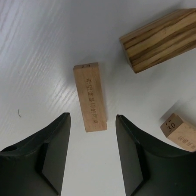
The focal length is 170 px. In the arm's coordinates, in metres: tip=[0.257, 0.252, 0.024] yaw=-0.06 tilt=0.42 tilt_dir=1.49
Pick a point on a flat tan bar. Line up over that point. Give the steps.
Flat tan bar: at (90, 97)
Going straight down, the gripper lands at: (91, 103)
Offset right in the image: about 0.000 m
Offset up in the image: about 0.008 m
Image right, in the arm's axes = (cos(yaw), sin(yaw)) = (cos(-0.06), sin(-0.06)) = (0.998, -0.060)
Image up, in the arm's axes = (-sin(yaw), cos(yaw)) = (0.060, 0.998)
Move = offset right * image right + offset up * image up = 0.000 * (0.998, -0.060) + 0.008 * (0.060, 0.998) = (0.000, 0.008) m
Target = tip + move = (0.257, 0.252) + (0.000, 0.008) = (0.257, 0.260) m
Length of the move = sqrt(0.000^2 + 0.008^2) = 0.008 m
Lined up before the move (within 0.02 m)? 0.008 < 0.02, so yes
